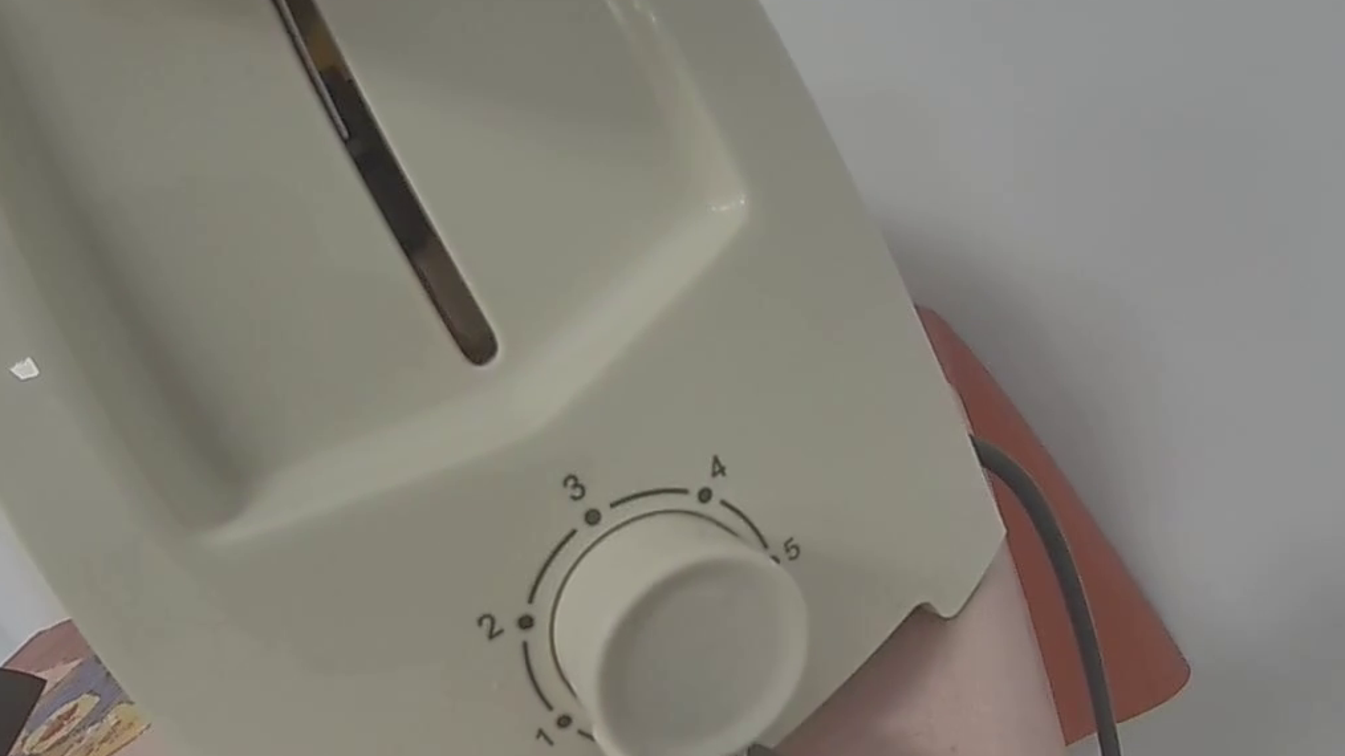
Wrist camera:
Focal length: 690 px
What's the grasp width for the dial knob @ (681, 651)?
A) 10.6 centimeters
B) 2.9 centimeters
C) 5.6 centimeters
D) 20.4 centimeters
B) 2.9 centimeters
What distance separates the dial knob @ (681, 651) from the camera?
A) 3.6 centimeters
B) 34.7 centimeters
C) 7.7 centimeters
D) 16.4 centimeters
C) 7.7 centimeters
